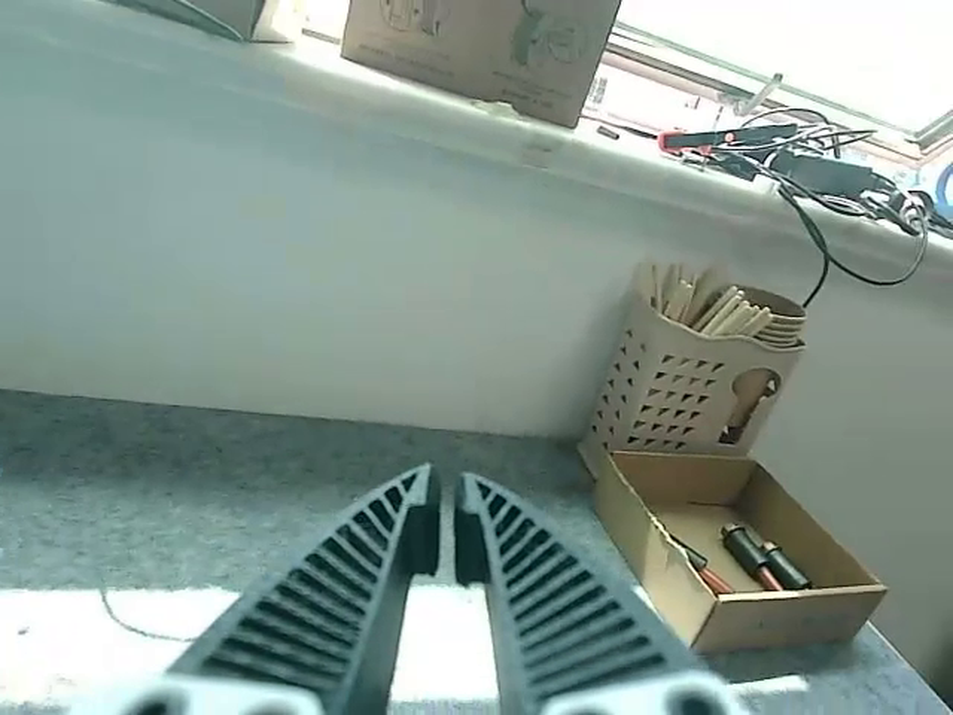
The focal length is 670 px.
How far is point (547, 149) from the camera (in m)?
0.452
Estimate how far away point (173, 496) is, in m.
0.421
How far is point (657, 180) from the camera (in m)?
0.484
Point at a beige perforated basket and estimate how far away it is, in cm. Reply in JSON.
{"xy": [682, 391], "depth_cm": 51.9}
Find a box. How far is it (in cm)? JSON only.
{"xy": [527, 55], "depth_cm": 47.3}
